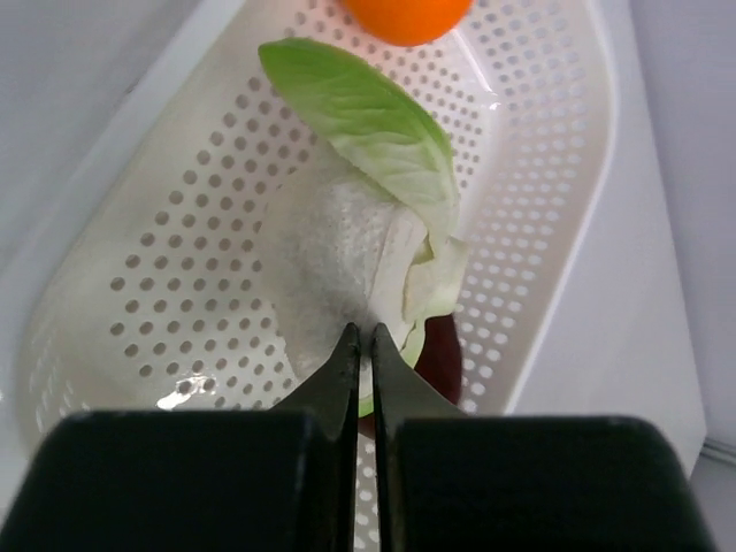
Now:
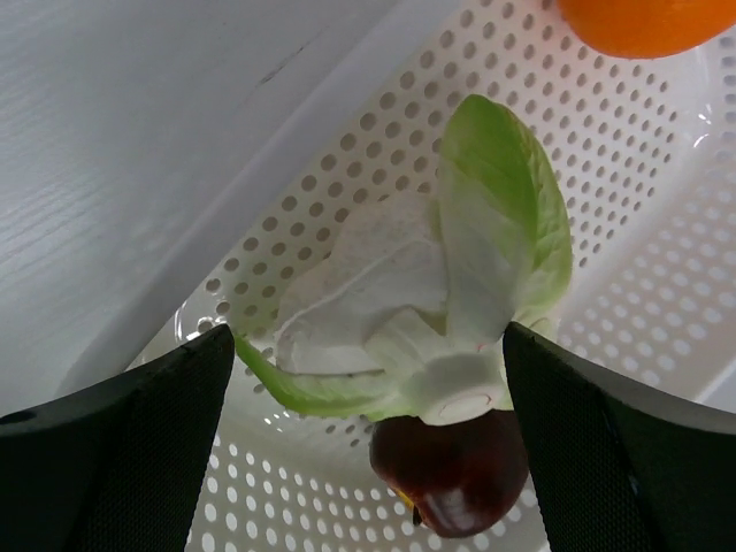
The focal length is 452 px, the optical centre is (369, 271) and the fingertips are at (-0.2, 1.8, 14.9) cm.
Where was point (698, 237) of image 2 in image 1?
[519, 182]
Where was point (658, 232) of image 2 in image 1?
[492, 186]
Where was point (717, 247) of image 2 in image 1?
[534, 185]
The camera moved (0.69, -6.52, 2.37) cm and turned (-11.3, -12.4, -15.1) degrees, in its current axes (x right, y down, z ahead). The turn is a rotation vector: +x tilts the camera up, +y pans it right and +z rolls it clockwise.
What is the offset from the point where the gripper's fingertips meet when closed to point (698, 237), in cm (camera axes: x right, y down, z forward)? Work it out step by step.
Match in image 1: (519, 182)
Lens distortion: small
Corrected for the turn = (519, 182) rotated by (11.3, 12.4, 15.1) degrees = (685, 134)
Disparity in y = 134 − 237 = -103 px
Pixels from centre = 134 − 271 = -137 px
Depth = (focal length × move down − pixels from centre × move ahead) / disparity = (452 × (-6.52) − (-137) × 2.37) / (-103) = (-2947.04 − (-324.69)) / (-103) = -2622.35 / (-103) = 25.5 cm
Right of the camera ≈ 18.9 cm
Down from the camera ≈ -1.9 cm
From the fingertips = (right, down, depth) − fingertips = (18.9, -1.9, 25.5) − (-0.2, 1.8, 14.9) = (19.1, -3.7, 10.6) cm
Between the fingers? no
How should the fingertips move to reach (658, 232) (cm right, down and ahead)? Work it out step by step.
Match in image 1: (492, 186)
Lens distortion: small
Corrected for the turn = (492, 186) rotated by (11.3, 12.4, 15.1) degrees = (650, 132)
Disparity in y = 132 − 232 = -100 px
Pixels from centre = 132 − 271 = -139 px
Depth = (focal length × move down − pixels from centre × move ahead) / disparity = (452 × (-6.52) − (-139) × 2.37) / (-100) = (-2947.04 − (-329.43)) / (-100) = -2617.61 / (-100) = 26.2 cm
Right of the camera ≈ 17.0 cm
Down from the camera ≈ -2.2 cm
From the fingertips = (right, down, depth) − fingertips = (17.0, -2.2, 26.2) − (-0.2, 1.8, 14.9) = (17.2, -4.0, 11.3) cm
Between the fingers? no
